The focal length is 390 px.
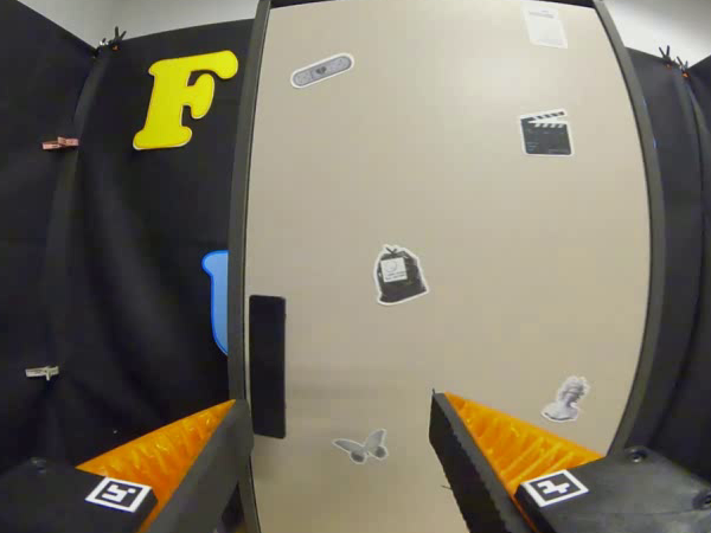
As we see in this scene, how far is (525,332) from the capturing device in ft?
0.996

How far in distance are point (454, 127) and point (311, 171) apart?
13.7 cm

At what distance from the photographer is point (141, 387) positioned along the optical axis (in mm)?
769

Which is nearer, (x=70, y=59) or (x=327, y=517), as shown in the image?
(x=327, y=517)

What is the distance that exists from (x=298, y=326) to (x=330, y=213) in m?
0.117

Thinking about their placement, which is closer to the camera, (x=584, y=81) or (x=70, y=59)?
(x=584, y=81)

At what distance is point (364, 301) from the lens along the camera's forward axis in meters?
0.325

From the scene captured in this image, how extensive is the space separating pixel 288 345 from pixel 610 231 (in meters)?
0.314

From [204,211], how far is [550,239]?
2.366ft

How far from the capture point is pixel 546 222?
0.297m

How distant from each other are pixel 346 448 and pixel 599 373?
252 mm

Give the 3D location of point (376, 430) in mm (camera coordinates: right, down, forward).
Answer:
(21, 176, 330)

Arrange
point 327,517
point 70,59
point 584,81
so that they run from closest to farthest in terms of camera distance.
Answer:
point 584,81
point 327,517
point 70,59

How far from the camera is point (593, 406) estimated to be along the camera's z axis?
292 mm

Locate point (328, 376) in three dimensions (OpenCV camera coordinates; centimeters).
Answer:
(-2.3, 11.3, 33.2)

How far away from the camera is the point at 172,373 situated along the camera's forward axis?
781 millimetres

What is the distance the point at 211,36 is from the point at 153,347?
0.908 meters

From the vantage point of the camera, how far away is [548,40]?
285 millimetres

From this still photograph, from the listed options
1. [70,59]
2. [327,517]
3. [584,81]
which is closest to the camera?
[584,81]

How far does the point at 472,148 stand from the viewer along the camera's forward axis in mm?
305

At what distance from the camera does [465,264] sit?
1.019 ft

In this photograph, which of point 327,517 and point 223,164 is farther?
point 223,164

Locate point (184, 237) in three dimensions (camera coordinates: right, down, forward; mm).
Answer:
(-380, -67, 784)
